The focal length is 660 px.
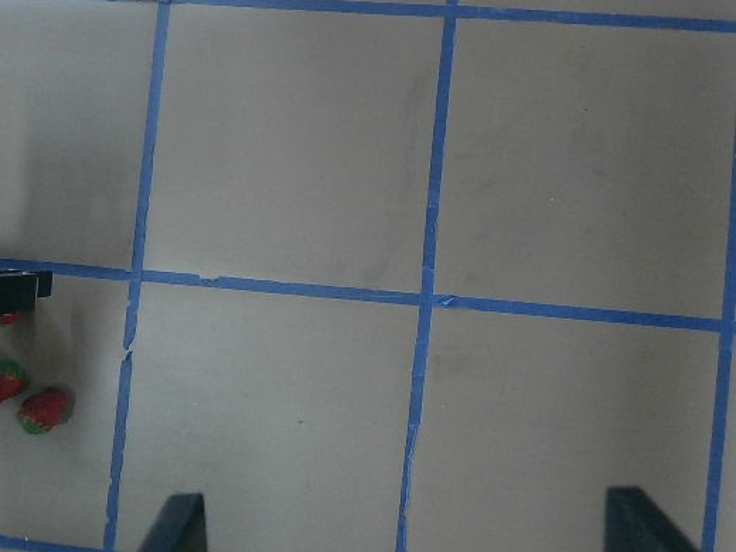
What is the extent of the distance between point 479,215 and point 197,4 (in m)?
0.296

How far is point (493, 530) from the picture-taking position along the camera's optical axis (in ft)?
1.752

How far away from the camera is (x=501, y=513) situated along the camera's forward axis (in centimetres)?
53.4

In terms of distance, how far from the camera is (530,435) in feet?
1.749

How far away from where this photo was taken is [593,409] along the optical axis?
531mm

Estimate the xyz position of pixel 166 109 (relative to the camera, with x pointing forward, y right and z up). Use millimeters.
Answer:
(550, -170, 141)

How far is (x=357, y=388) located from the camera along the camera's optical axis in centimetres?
54.0

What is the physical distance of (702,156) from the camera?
0.527m

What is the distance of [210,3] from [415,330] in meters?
0.324

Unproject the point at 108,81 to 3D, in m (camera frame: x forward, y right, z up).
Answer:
(0.552, -0.221, 0.166)

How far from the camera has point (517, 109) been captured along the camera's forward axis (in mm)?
535

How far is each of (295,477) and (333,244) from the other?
7.69 inches

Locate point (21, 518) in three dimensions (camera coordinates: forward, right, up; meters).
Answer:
(0.553, -0.295, -0.207)

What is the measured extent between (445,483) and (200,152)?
1.115 ft

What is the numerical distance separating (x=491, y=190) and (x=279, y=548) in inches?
13.46

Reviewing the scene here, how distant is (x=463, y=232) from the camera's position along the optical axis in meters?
0.537

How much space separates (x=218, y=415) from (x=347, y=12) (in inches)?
13.86

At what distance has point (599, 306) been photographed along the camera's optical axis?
531 mm
